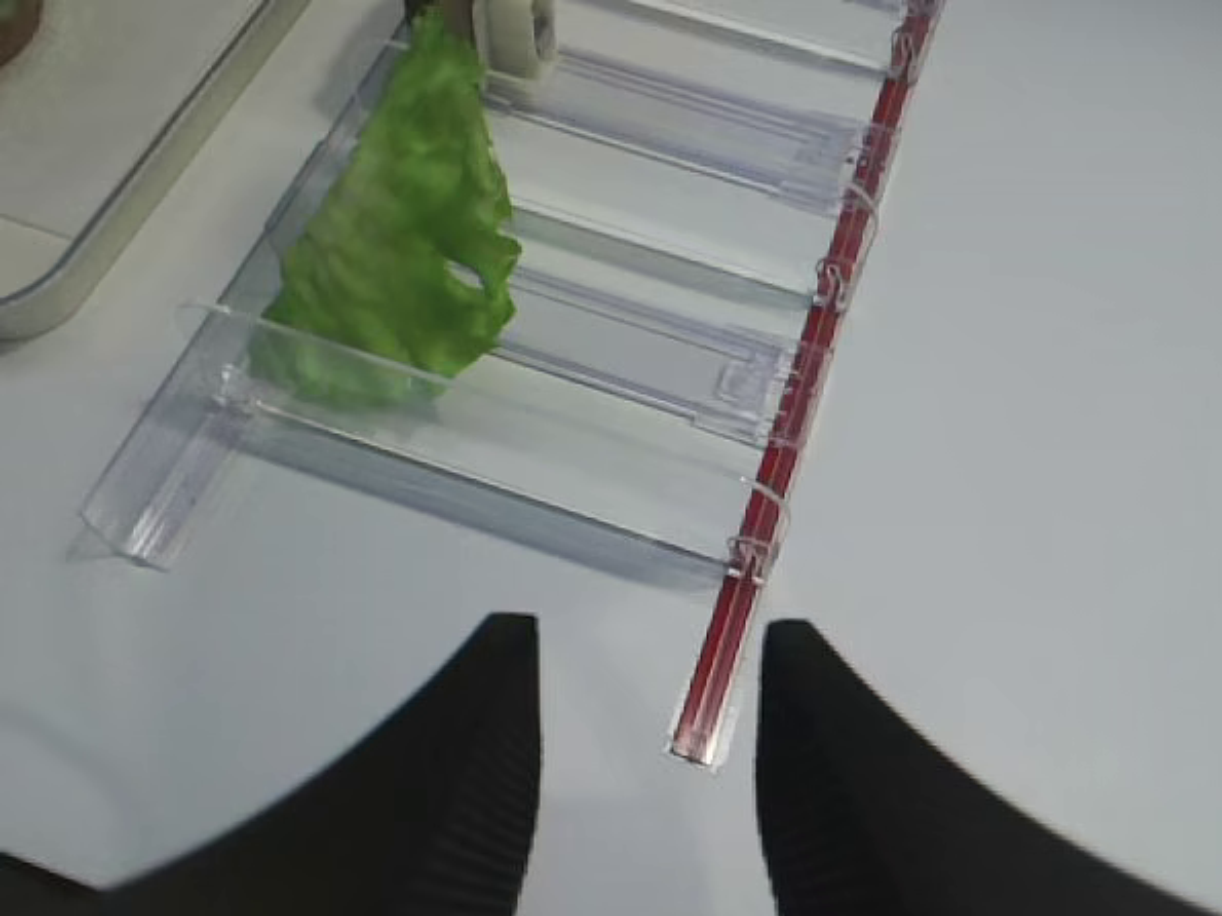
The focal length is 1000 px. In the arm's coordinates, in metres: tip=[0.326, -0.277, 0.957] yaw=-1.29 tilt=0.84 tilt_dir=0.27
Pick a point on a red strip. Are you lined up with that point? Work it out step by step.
Red strip: pixel (705, 707)
Where the gripper would land, going straight down: (642, 825)
Gap right in the image ≈ 0.017 m
Gap up in the image ≈ 0.030 m
Image right, in the arm's axes = (cos(yaw), sin(yaw)) = (cos(-1.29), sin(-1.29)) = (0.277, -0.961)
Image up, in the arm's axes = (-sin(yaw), cos(yaw)) = (0.961, 0.277)
Move = gap right * image right + gap up * image up = 0.017 * (0.277, -0.961) + 0.030 * (0.961, 0.277) = (0.034, -0.008) m
New position = tip + move = (0.326, -0.277) + (0.034, -0.008) = (0.360, -0.285) m
Length of the move = sqrt(0.034^2 + (-0.008)^2) = 0.035 m
Lined up (within 0.02 m)? 0.035 >= 0.02, so no
